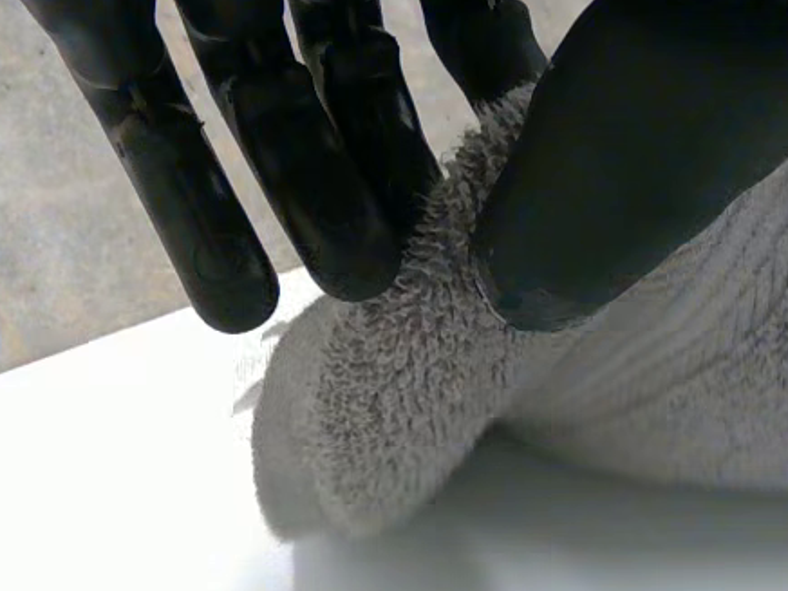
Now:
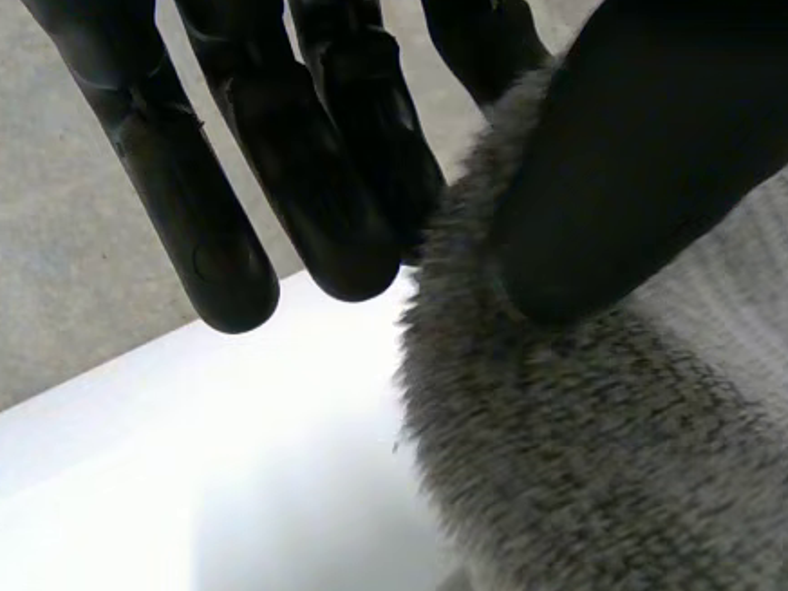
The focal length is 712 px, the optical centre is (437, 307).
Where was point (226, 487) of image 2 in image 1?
[211, 432]
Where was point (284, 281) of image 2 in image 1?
[284, 276]
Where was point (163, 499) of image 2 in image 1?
[162, 438]
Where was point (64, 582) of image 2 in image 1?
[81, 490]
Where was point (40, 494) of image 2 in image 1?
[64, 428]
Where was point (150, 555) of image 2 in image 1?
[148, 475]
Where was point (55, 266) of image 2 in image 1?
[89, 244]
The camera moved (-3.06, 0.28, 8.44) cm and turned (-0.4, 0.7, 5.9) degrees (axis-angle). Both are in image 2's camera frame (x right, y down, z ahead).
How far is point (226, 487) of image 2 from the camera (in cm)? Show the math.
Match in image 1: (211, 432)
Lens distortion: small
With the camera's turn undone = (211, 432) rotated by (0.4, -0.7, -5.9) degrees = (216, 450)
Shift in y = 450 − 487 = -37 px
Pixels from centre = 450 − 307 = 143 px
Depth = (focal length × move down − pixels from centre × move ahead) / shift = (712 × 0.28 − 143 × 8.44) / (-37) = (199.36 − 1206.92) / (-37) = -1007.56 / (-37) = 27.2 cm
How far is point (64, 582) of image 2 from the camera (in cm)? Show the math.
Match in image 1: (81, 490)
Lens distortion: small
With the camera's turn undone = (81, 490) rotated by (0.4, -0.7, -5.9) degrees = (91, 522)
Shift in y = 522 − 582 = -60 px
Pixels from centre = 522 − 307 = 215 px
Depth = (focal length × move down − pixels from centre × move ahead) / shift = (712 × 0.28 − 215 × 8.44) / (-60) = (199.36 − 1814.6) / (-60) = -1615.24 / (-60) = 26.9 cm
